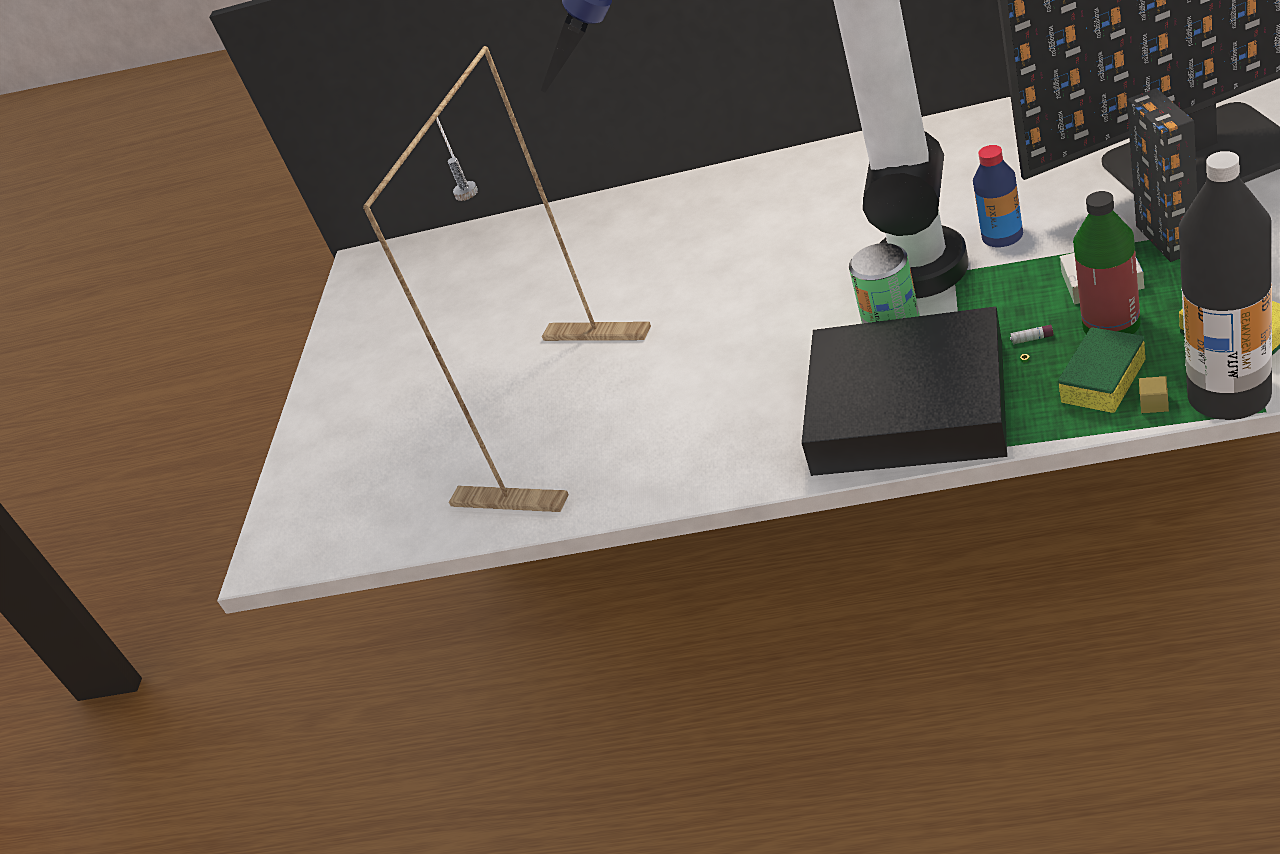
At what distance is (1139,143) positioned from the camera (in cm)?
176.4

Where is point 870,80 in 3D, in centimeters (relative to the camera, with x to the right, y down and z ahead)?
(27.5, -41.4, 171.5)

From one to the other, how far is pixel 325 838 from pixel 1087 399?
152.3 centimetres

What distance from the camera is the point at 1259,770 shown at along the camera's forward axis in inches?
81.60

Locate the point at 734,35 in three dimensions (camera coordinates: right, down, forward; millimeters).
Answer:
(141, -584, 2143)

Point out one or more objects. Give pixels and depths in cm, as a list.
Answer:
- bottle [1106,268]: 165.9 cm
- battery [1031,334]: 176.1 cm

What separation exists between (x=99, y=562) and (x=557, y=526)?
1842 mm

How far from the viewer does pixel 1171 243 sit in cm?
178.6

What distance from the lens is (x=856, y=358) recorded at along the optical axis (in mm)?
1753

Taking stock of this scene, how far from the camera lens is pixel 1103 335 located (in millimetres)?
1687

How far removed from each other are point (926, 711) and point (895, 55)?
3.597ft

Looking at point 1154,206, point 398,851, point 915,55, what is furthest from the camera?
point 398,851

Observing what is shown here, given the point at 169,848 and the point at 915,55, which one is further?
the point at 169,848

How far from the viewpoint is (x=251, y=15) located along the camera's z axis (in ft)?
7.060

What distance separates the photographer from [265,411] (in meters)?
3.482

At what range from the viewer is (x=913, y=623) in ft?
8.027

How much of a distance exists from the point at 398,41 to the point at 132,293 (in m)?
2.243

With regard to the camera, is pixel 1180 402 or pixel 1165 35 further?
pixel 1165 35
